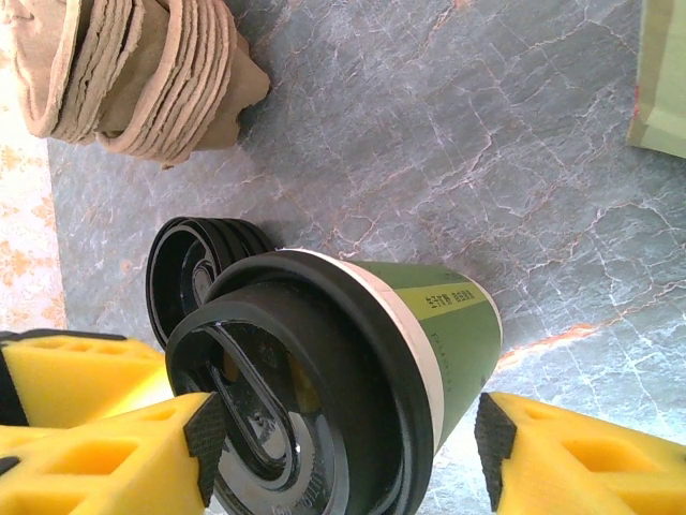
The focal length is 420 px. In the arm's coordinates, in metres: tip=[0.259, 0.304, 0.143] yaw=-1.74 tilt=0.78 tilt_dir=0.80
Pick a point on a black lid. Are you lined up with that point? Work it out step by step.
Black lid: pixel (313, 447)
Spot straight below the gripper: (349, 411)
Error right in the picture ~ -0.014 m
Error up in the picture ~ -0.014 m
Picture right, in the arm's axes = (cos(yaw), sin(yaw)) = (cos(-1.74), sin(-1.74)) = (-0.168, -0.986)
Picture up, in the arm's axes = (-sin(yaw), cos(yaw)) = (0.986, -0.168)
Move = error right * picture right + error up * picture up = -0.014 * (-0.168, -0.986) + (-0.014) * (0.986, -0.168) = (-0.011, 0.016) m
New position = tip + move = (0.259, 0.304) + (-0.011, 0.016) = (0.248, 0.320) m
Distance to move = sqrt((-0.011)**2 + 0.016**2) = 0.019 m
Lined up (within 0.02 m)? 0.019 < 0.02, so yes
